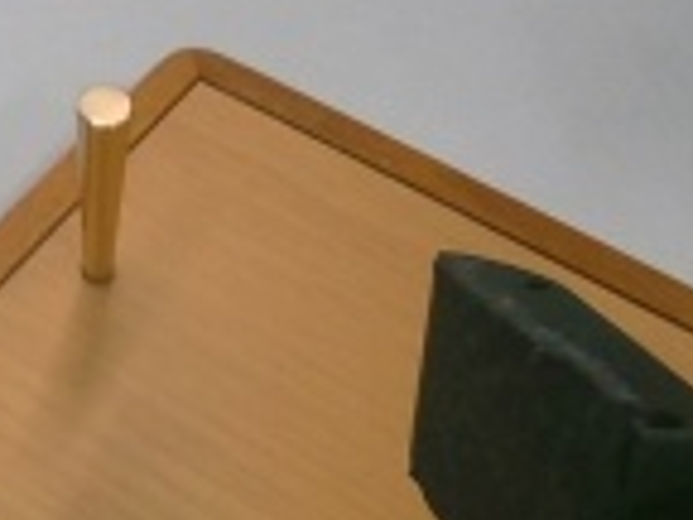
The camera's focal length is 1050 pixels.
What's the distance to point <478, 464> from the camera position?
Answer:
10cm
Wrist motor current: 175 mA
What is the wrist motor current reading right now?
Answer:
175 mA
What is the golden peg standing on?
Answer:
The golden peg is standing on a light brown, wood-look surface with a darker rim.
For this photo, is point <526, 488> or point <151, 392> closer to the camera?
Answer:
point <526, 488>
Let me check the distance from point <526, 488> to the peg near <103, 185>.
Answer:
9cm
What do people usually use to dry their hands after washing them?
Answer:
A towel
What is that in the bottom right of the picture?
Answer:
A dark, blocky object
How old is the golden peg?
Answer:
I can't tell its age from a photo.
